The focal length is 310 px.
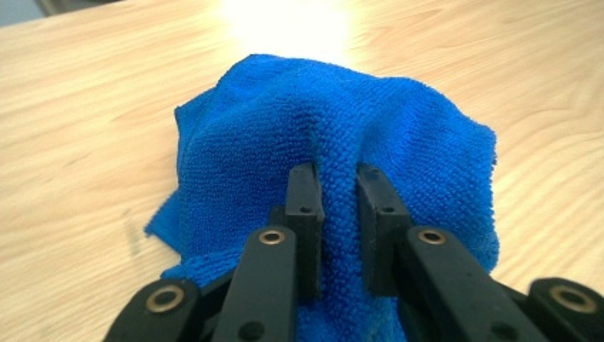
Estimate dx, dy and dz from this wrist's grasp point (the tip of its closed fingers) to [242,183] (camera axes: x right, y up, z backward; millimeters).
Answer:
(-33, 3, -6)

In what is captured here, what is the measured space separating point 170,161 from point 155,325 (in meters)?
0.159

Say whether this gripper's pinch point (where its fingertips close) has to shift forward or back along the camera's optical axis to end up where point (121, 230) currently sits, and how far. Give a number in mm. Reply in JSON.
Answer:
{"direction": "forward", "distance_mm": 54}

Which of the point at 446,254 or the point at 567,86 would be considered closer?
the point at 446,254

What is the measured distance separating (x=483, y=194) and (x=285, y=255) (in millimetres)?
72

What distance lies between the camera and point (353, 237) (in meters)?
0.089

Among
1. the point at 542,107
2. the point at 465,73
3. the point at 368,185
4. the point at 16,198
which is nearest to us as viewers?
the point at 368,185

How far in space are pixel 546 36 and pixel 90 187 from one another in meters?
0.402

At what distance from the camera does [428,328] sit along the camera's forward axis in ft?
0.204

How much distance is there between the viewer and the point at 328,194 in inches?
3.71

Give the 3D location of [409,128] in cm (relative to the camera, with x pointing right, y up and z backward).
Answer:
(4.4, 1.7, -12.8)

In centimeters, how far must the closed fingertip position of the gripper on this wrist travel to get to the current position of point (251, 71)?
8.5

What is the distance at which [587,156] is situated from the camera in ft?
0.670

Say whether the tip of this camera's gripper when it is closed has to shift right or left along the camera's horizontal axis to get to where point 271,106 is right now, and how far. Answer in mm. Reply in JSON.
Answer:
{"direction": "left", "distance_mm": 21}

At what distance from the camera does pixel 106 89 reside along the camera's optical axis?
0.780ft

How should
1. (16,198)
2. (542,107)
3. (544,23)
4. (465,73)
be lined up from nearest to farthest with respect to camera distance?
1. (16,198)
2. (542,107)
3. (465,73)
4. (544,23)

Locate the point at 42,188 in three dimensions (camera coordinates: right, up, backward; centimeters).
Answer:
(-15.5, -1.1, -18.2)

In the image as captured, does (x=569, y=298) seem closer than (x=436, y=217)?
Yes

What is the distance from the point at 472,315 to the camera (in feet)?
0.160

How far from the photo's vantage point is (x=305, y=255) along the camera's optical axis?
77mm

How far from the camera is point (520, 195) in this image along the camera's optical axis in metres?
0.185

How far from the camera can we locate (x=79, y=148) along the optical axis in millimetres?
201

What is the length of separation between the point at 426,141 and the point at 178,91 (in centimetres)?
19.1

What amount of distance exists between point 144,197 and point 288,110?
0.118 m

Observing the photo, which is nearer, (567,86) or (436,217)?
(436,217)

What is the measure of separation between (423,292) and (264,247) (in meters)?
0.034

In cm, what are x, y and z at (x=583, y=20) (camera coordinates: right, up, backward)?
(28.5, 15.3, -31.3)
